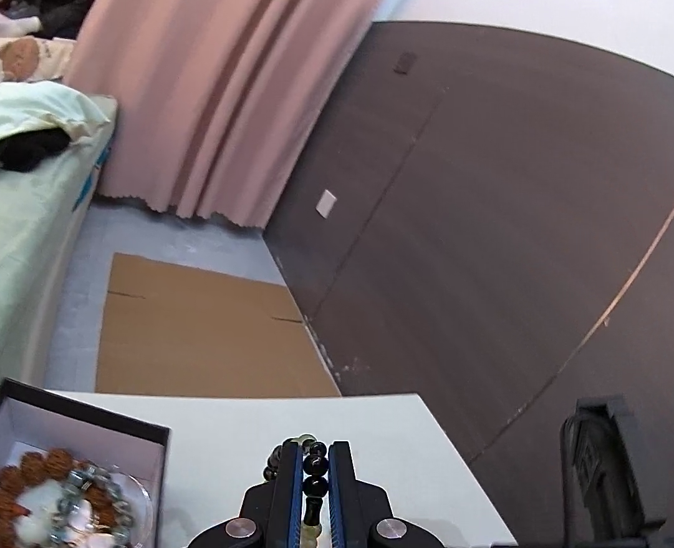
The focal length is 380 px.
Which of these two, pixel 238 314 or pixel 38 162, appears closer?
pixel 38 162

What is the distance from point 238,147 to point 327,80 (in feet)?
1.51

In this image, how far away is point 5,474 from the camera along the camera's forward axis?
4.94 inches

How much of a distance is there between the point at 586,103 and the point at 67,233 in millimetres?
1142

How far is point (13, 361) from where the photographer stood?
271 mm

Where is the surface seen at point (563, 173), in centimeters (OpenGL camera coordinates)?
(46.6, 23.1, -68.2)

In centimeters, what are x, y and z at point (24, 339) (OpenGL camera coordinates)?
(-34.7, -5.3, -32.0)

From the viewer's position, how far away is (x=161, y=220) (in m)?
1.51

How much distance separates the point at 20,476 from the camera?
132 mm

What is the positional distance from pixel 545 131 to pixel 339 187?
0.77 metres

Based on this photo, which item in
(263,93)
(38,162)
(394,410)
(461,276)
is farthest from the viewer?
(263,93)

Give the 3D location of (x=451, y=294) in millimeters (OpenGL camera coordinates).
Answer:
(263, -40, -860)

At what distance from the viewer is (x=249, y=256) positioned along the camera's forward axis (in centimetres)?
158.5

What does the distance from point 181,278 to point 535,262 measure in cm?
104.2

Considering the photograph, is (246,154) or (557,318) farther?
(246,154)

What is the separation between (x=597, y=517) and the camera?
143mm

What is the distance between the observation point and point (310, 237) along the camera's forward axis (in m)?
1.43

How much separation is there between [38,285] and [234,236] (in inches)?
51.43

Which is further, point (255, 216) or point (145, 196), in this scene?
point (255, 216)

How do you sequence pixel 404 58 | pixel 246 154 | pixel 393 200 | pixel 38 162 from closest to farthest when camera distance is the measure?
pixel 38 162
pixel 393 200
pixel 404 58
pixel 246 154

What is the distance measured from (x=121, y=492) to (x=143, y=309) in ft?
3.04

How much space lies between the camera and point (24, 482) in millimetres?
133

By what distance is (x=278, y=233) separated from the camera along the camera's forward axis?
65.74 inches
